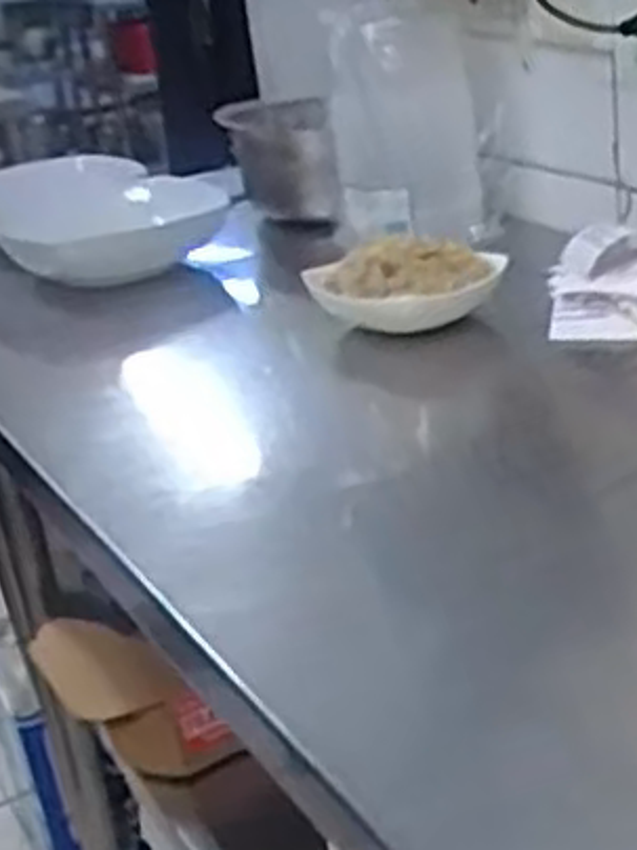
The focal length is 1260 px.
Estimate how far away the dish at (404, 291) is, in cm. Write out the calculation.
Edges: (302, 282), (500, 282)
Physical size ~ 17.3 cm
Apparent size = 500 - 302 = 198 px
Depth = focal length * physical size / apparent size = 1260 * 17.3 / 198 = 110.1 cm
